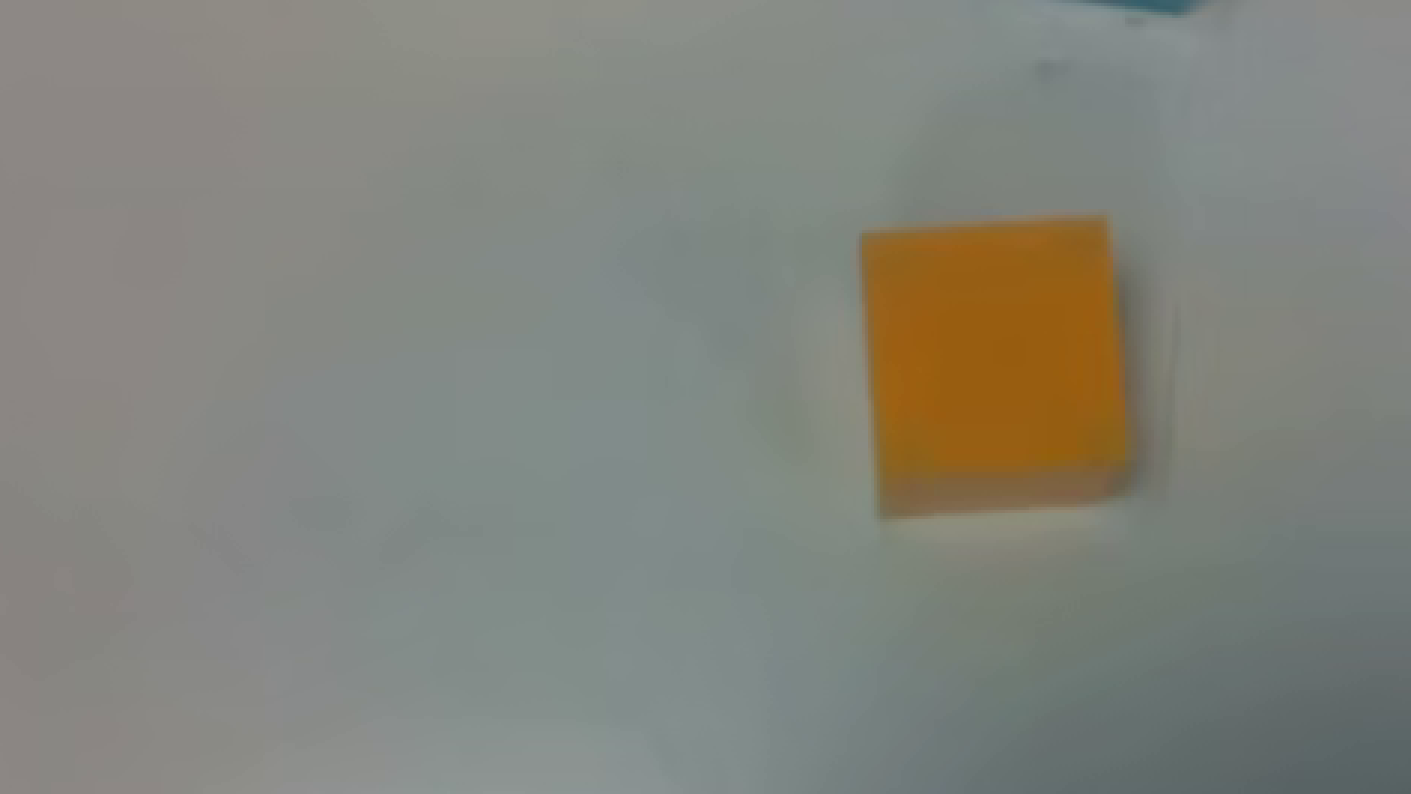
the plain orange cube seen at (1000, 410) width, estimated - 1.6 inches
